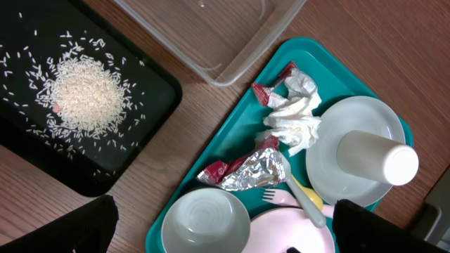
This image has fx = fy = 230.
### Which way should the gripper drift, right or left, to bump into the yellow spoon at [310, 192]?
right

### If you covered the half of the photo that does show the yellow spoon at [310, 192], which half would stay visible, right or left?
left

